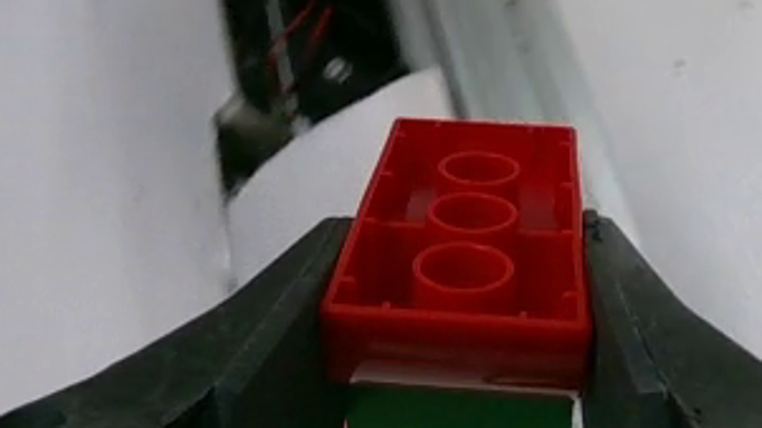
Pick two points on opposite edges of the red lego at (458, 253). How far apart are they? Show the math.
True size ≈ 3.0 cm
Endpoints: (345, 249), (583, 258)
Size in pixels = √((583 - 345)² + (258 - 249)²) = 238 px
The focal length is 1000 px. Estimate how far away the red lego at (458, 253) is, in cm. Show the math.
Depth = focal length × true size / size in pixels = 1000 × 3.0 / 238 = 12.6 cm
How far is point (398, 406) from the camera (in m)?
0.121
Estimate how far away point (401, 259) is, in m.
0.130
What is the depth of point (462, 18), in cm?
52.5
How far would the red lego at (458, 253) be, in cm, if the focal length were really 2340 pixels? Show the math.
Depth = focal length × true size / size in pixels = 2340 × 3.0 / 238 = 29.5 cm
